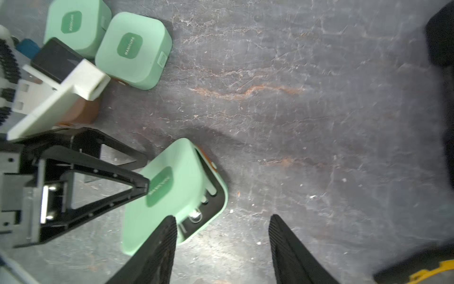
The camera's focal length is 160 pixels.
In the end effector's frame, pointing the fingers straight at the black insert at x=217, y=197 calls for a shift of 10 mm left and 84 mm down.
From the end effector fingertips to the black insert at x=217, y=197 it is 136 mm.
